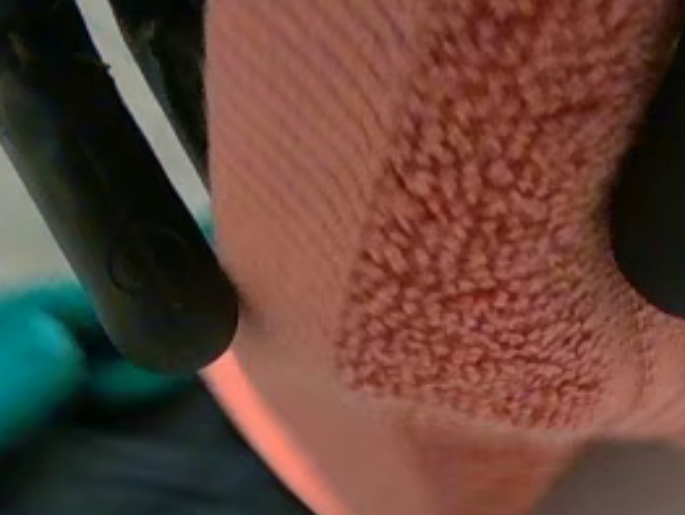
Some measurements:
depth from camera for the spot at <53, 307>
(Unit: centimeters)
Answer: It's roughly 33.7 centimeters from the lens.
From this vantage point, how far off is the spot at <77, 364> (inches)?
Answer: The spot at <77, 364> sits about 12.5 inches away.
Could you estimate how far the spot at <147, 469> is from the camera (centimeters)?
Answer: That's 33.0 centimeters.
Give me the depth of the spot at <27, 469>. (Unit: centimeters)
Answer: Roughly 31.7 centimeters.
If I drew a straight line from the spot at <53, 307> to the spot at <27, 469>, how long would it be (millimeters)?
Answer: That's roughly 52 millimeters.
